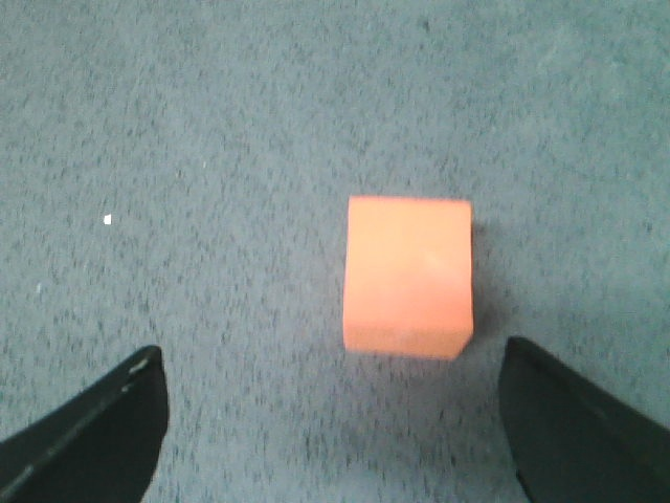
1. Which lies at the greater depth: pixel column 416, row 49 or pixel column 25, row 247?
That would be pixel column 416, row 49.
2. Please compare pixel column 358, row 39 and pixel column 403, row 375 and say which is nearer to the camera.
That would be pixel column 403, row 375.
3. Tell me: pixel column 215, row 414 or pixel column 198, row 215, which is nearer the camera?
It's pixel column 215, row 414.
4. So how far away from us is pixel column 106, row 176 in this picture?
Approximately 0.340 m.
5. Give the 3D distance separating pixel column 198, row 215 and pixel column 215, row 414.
It comes to 0.121 m.
